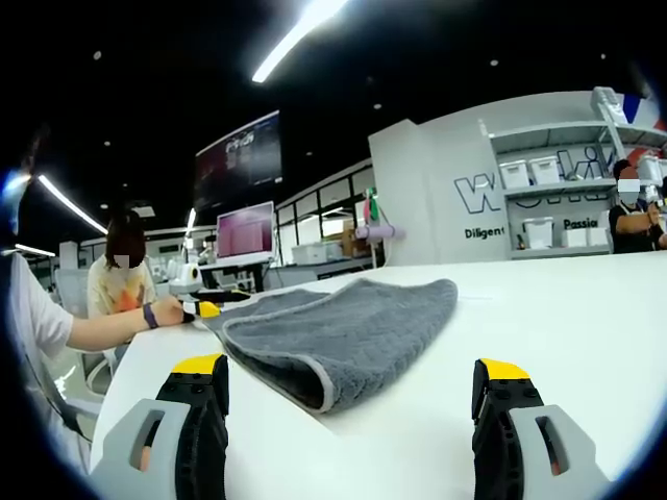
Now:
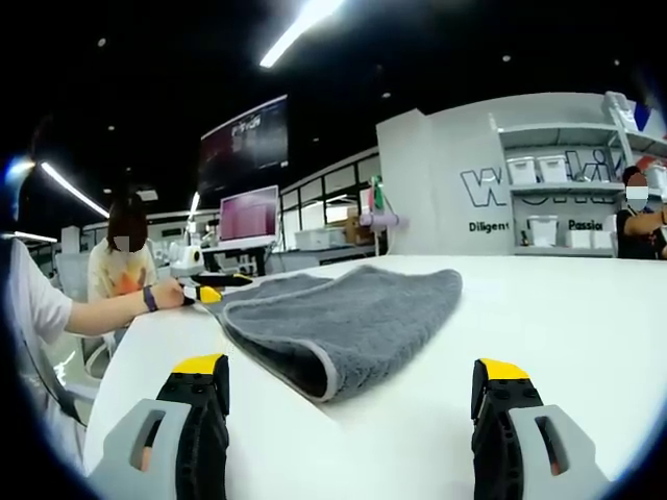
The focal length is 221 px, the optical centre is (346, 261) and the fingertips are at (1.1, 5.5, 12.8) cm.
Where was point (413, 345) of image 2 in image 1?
[408, 356]
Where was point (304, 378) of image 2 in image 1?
[303, 391]
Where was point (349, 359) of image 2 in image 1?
[345, 372]
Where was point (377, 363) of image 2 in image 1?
[372, 375]
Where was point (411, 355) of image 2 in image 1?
[406, 366]
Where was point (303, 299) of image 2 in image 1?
[300, 314]
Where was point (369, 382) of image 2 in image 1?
[365, 394]
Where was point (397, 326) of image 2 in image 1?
[393, 338]
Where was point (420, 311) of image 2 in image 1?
[415, 322]
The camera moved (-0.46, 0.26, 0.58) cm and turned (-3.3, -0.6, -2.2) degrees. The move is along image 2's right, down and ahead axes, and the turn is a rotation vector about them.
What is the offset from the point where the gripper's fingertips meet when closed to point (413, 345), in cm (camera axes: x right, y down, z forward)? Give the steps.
Match in image 1: (408, 356)
Lens distortion: small
Corrected for the turn = (408, 356) rotated by (3.3, 0.6, 2.2) degrees = (406, 344)
Shift in x = 406 − 413 = -7 px, too small to triangulate
Depth by eye ≈ 19.0 cm
Right of the camera ≈ 6.2 cm
Down from the camera ≈ 7.9 cm
From the fingertips = (right, down, depth) − fingertips = (6.2, 7.9, 19.0) − (1.1, 5.5, 12.8) = (5.1, 2.4, 6.2) cm
Between the fingers? no
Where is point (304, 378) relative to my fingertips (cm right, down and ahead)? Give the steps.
Match in image 1: (303, 391)
Lens distortion: too large to triangulate
Depth by eye ≈ 15.8 cm
Right of the camera ≈ -3.4 cm
Down from the camera ≈ 9.4 cm
From the fingertips = (right, down, depth) − fingertips = (-3.4, 9.4, 15.8) − (1.1, 5.5, 12.8) = (-4.5, 3.9, 3.0) cm
Between the fingers? no
